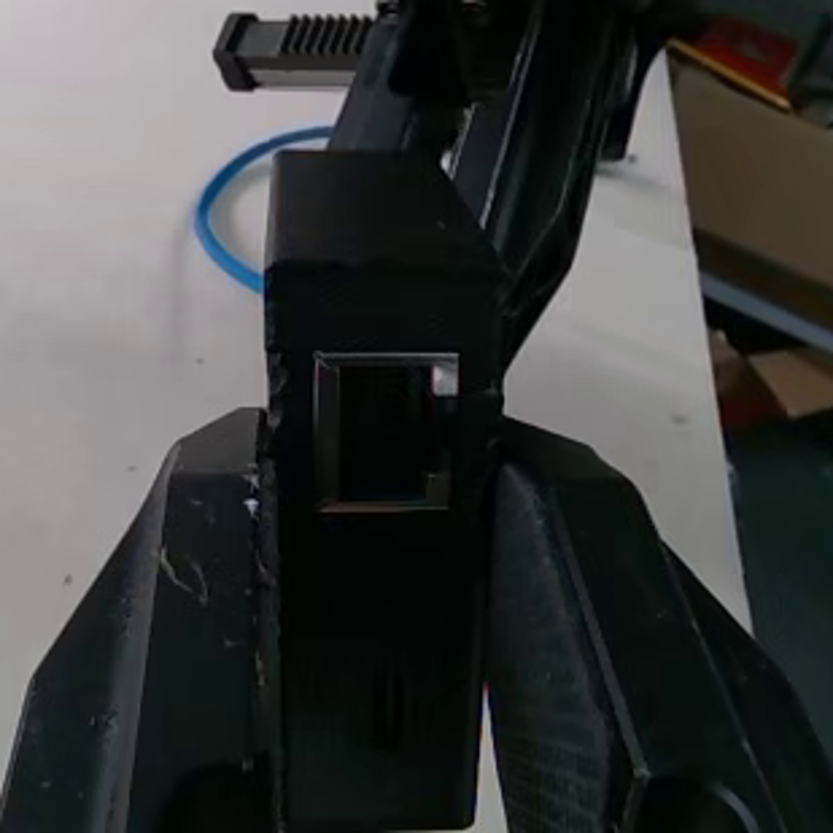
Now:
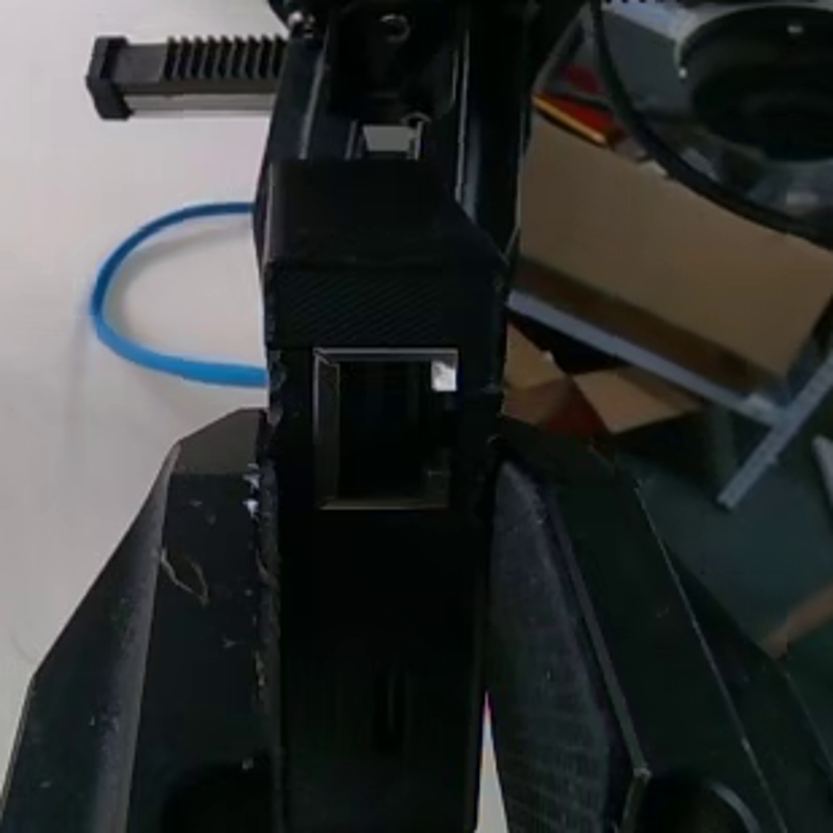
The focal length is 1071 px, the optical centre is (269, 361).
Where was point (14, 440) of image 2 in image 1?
[206, 394]
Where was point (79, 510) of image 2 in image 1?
hidden
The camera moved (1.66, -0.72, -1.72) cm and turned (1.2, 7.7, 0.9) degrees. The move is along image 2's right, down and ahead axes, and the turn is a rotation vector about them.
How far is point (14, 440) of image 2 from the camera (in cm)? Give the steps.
Match in image 1: (206, 394)
Lens distortion: small
Without the rotation = (206, 394) rotated by (-1.2, -7.7, -0.9) degrees = (60, 419)
Shift in x = 60 - 14 = 46 px
Pixels from centre = 60 - 269 = -209 px
Depth = (focal length × move right - pixels from centre × move ahead) / shift = (1071 × 1.66 - (-209) × (-1.72)) / 46 = (1777.86 - 359.48) / 46 = 1418.38 / 46 = 30.8 cm
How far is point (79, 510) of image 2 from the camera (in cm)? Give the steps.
Match in image 1: hidden, so can't triangulate
Depth ≈ 28.7 cm
